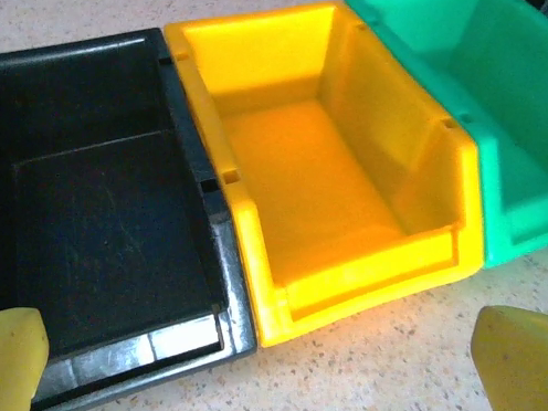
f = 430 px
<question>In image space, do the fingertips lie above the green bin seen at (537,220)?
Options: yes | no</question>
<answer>no</answer>
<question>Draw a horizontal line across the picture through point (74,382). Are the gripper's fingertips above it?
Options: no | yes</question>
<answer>yes</answer>
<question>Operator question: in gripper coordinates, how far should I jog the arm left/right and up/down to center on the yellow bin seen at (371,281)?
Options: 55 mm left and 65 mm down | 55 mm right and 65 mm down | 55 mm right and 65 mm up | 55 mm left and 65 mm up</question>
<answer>55 mm right and 65 mm down</answer>
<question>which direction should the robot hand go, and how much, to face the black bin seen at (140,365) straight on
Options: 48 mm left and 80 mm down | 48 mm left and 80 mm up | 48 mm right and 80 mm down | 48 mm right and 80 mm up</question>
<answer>48 mm left and 80 mm down</answer>
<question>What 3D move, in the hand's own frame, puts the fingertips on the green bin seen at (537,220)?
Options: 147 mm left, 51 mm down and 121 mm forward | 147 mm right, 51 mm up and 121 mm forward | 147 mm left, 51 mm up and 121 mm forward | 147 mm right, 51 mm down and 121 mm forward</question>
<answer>147 mm right, 51 mm down and 121 mm forward</answer>
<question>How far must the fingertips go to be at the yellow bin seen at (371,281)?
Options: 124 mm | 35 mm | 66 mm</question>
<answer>124 mm</answer>
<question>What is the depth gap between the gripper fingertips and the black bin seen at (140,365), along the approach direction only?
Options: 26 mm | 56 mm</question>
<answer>56 mm</answer>
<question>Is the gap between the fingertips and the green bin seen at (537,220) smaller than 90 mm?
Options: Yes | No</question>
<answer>No</answer>
